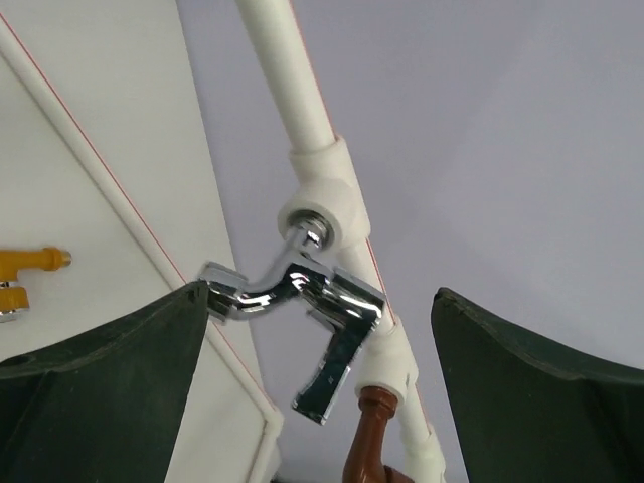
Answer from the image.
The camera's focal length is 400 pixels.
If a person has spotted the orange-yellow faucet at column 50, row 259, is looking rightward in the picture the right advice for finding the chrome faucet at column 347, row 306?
yes
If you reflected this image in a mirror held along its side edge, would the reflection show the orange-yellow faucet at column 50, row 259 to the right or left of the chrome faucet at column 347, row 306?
right
